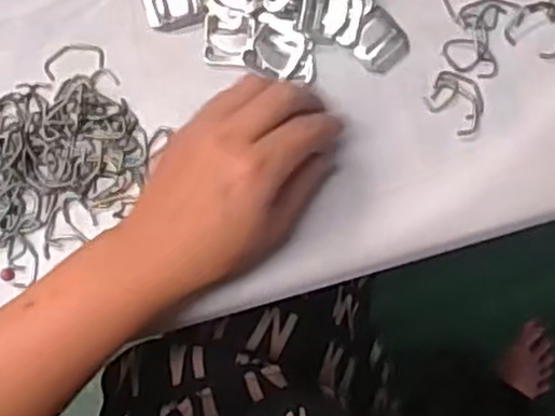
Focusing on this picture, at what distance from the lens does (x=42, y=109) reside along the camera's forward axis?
0.459 m

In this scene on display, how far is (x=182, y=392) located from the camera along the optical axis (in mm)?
485

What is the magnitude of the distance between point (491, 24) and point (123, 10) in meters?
0.222

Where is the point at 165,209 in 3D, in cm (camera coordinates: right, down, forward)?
(-5.5, 0.1, 37.1)

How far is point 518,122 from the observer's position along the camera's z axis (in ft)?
1.463

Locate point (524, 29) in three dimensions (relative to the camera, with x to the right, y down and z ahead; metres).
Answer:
(0.145, -0.105, 0.450)

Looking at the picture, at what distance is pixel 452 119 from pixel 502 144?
0.033m

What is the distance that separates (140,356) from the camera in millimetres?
526

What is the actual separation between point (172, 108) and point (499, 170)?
0.196 meters

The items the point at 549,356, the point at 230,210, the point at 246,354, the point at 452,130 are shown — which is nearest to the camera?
the point at 230,210

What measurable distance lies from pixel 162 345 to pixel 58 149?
0.160 m

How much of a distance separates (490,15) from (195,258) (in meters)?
0.230

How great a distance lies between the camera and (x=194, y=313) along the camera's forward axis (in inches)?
17.66

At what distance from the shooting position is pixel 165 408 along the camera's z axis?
18.82 inches

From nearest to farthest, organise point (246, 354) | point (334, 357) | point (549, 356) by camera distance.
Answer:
point (246, 354) < point (334, 357) < point (549, 356)

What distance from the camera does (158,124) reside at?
45.4cm

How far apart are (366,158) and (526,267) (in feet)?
2.845

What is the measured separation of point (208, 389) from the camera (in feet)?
1.549

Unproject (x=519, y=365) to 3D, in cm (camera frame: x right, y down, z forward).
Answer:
(39.8, 25.9, 124.7)

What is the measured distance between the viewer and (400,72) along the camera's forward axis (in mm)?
453

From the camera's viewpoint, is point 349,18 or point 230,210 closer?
point 230,210

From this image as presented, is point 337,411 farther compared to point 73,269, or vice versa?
point 337,411

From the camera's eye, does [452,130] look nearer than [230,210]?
No
